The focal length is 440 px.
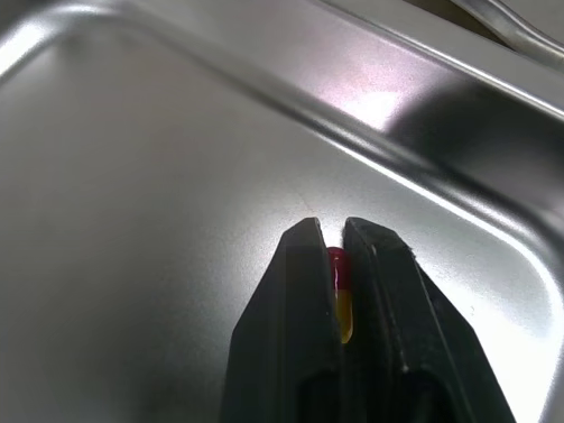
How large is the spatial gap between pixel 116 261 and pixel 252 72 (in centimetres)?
6.2

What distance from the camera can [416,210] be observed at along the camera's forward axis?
111 millimetres

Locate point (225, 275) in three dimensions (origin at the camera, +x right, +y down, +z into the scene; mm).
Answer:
(-13, 15, 108)

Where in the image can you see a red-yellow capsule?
(339, 296)

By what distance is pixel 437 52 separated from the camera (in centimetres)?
10.1

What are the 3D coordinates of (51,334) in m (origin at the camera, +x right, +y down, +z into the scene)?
(-0.053, 0.028, 0.103)

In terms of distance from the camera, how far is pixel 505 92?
9.7 cm

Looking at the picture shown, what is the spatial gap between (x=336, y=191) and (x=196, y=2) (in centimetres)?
6.6

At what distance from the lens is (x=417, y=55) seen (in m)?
0.10

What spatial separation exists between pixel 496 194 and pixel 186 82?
9.0 centimetres

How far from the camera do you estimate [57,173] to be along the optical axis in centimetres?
12.0

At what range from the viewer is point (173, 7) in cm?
12.4

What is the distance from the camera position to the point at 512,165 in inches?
3.97

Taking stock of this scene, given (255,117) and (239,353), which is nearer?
(239,353)

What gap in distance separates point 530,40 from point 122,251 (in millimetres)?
119

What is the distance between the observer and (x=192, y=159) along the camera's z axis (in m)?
0.12

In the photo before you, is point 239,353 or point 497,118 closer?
point 239,353

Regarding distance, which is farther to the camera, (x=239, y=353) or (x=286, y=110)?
(x=286, y=110)
